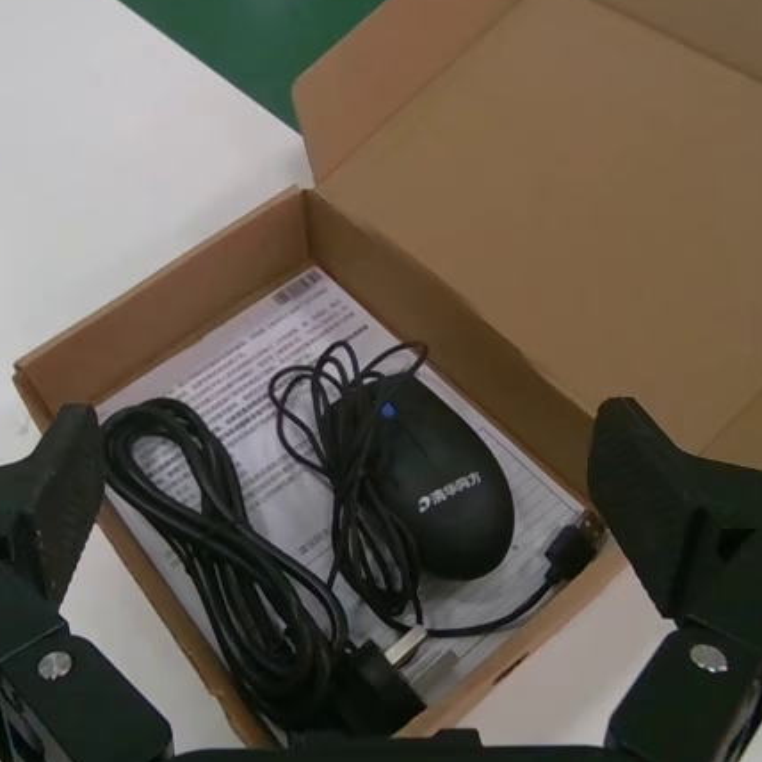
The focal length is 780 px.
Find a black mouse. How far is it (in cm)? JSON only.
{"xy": [438, 479], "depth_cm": 31.7}
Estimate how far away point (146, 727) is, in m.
0.072
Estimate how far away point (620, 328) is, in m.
0.330
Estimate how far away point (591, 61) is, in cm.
38.7
